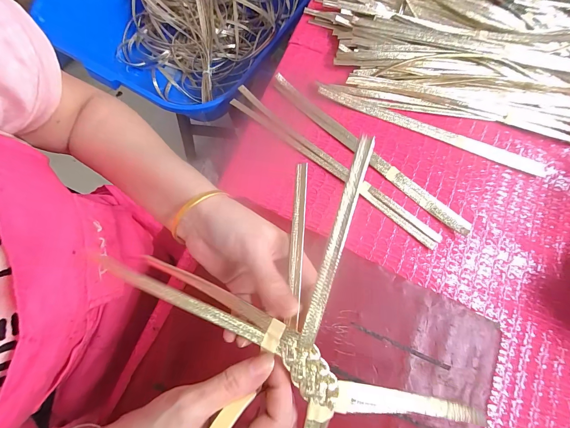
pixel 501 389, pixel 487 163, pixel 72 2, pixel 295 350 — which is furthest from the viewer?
pixel 72 2

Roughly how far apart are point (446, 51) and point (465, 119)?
93 millimetres

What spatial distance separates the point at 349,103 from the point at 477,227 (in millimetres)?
222

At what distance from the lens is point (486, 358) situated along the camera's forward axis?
265 mm

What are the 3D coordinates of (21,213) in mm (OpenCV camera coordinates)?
(-175, 0, 184)

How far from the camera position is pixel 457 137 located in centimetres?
36.4

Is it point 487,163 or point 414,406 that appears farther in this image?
point 487,163

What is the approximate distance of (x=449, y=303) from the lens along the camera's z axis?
0.28 meters

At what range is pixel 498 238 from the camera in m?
0.33

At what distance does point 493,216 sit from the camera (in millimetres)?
332

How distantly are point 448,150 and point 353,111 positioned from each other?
13.3 centimetres

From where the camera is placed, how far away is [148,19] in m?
0.77

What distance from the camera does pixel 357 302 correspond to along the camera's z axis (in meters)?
0.28

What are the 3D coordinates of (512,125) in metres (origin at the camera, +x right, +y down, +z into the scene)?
(0.300, -0.116, 0.364)

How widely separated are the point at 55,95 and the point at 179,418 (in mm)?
252

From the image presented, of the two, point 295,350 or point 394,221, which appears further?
point 394,221

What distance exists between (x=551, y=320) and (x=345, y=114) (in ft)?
1.08

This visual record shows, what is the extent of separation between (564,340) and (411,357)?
0.17 metres

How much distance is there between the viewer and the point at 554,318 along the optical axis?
0.980ft

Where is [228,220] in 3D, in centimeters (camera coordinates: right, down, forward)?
(-3.8, 0.5, 18.7)

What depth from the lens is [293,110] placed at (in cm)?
37.4

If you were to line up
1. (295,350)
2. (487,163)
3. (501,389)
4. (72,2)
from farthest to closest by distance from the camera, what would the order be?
(72,2), (487,163), (501,389), (295,350)

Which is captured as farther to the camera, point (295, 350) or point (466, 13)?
point (466, 13)
